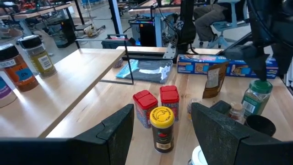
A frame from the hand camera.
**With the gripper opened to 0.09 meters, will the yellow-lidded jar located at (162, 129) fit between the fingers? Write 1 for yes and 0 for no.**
1

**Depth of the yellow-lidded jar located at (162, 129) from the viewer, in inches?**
11 inches from the camera.

